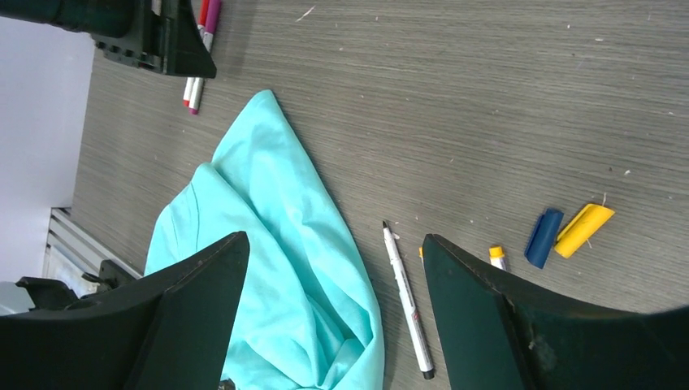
What's the forward offset of the blue cap at x=542, y=237 from the fingertips along the tool axis, in cm? Number only. -> 5.3
What's the forward offset of the yellow cap at x=582, y=229 from the fingertips along the tool axis, in cm? Number only. -> 5.0
What lateral correction lines the TCP up with the yellow cap at x=582, y=229, in cm? Number only. Count right as positive. -> +16.3
